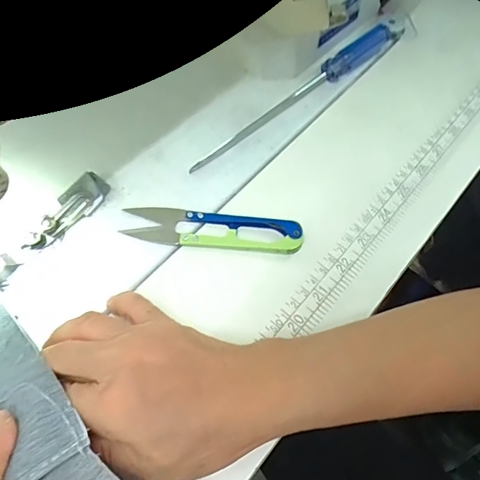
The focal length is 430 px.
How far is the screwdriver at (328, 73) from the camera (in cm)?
35.1
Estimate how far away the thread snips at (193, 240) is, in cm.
28.7
